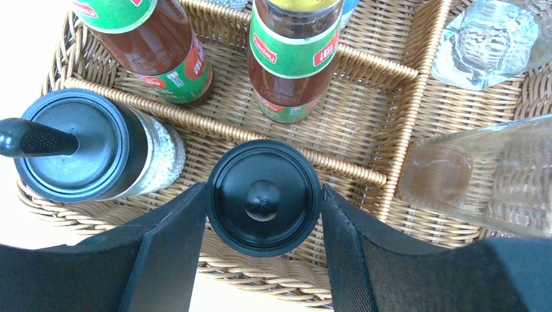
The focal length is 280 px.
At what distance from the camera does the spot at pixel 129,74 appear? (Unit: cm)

I'd estimate 26.5 centimeters.

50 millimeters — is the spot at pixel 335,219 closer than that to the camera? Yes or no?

No.

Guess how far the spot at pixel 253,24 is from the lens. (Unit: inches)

4.4 inches.

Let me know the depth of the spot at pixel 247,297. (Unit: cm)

Close to 25.8 centimeters.

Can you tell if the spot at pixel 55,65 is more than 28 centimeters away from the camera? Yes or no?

No.

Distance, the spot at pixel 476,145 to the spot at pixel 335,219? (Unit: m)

Around 0.109 meters.

